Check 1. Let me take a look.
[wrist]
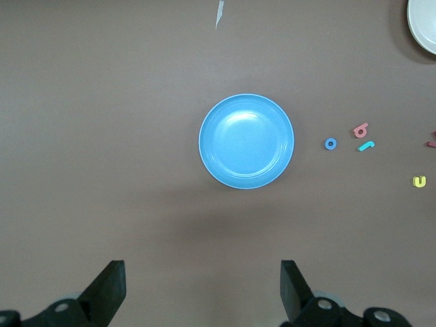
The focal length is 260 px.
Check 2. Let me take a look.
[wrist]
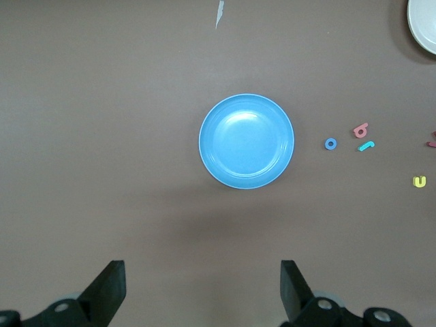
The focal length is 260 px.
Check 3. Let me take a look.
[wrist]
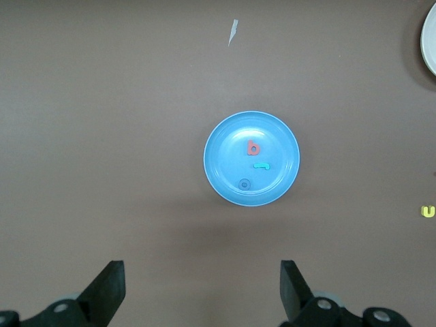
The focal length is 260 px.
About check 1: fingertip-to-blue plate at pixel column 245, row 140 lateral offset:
0.06 meters to the right
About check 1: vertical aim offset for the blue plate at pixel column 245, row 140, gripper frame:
0.08 meters up
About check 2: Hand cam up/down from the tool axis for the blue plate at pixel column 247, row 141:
up
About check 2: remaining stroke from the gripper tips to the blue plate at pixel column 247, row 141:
0.41 meters
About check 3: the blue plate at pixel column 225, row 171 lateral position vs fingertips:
0.02 meters to the right
